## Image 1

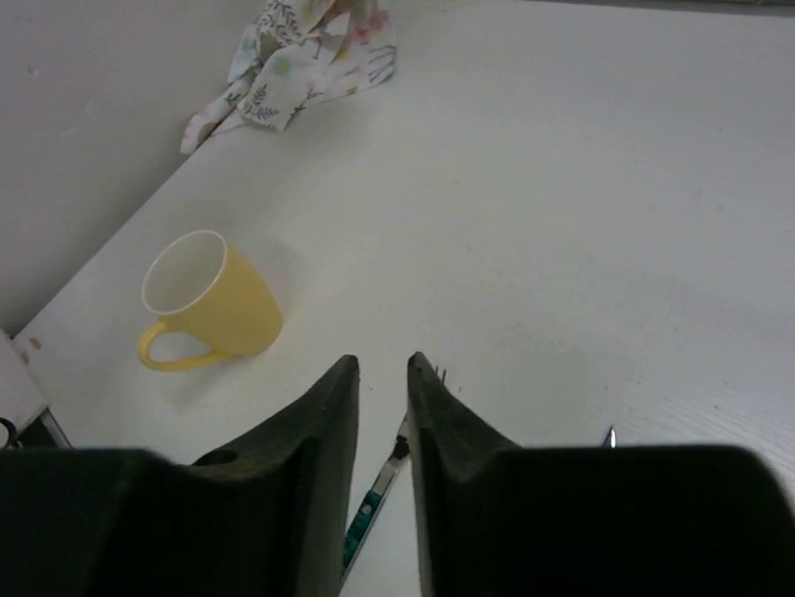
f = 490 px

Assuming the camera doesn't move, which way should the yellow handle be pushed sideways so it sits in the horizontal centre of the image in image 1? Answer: right
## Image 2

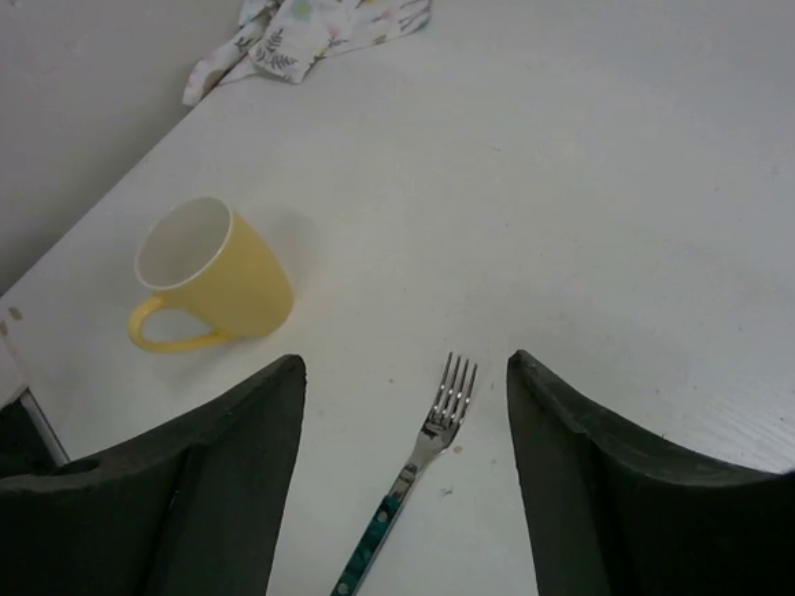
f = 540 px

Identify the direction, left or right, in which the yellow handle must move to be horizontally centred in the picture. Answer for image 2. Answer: right
